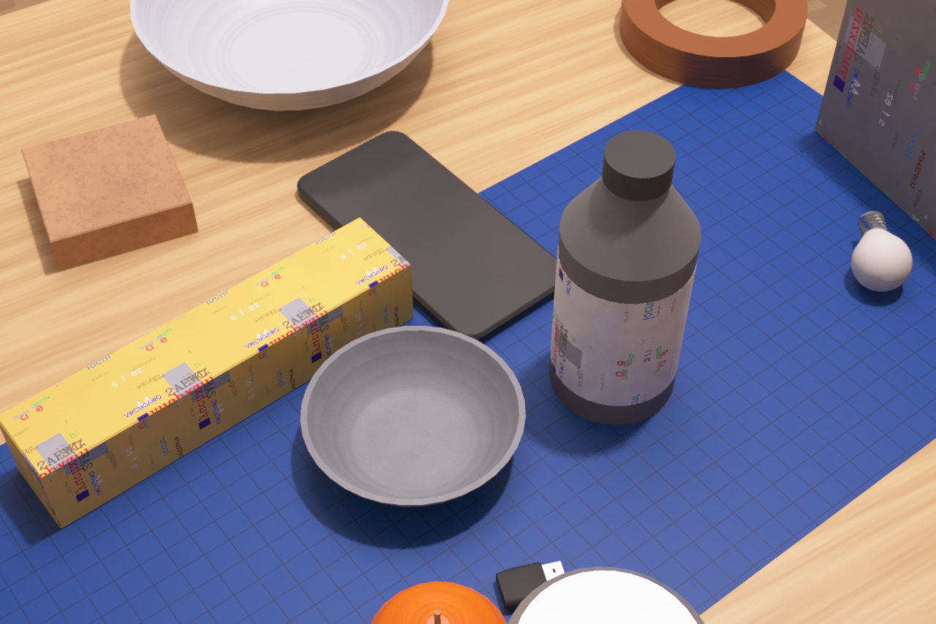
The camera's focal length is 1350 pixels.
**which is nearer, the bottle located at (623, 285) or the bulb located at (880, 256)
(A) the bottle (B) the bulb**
A

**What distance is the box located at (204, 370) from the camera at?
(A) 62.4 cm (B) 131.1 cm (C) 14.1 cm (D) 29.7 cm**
A

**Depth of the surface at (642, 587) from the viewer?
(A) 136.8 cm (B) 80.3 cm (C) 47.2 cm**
C

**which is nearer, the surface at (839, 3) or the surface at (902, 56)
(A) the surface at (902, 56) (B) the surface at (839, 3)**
A

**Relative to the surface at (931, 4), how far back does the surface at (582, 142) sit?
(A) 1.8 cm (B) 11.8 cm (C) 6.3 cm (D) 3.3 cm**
B

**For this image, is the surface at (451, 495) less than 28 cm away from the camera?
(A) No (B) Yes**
A

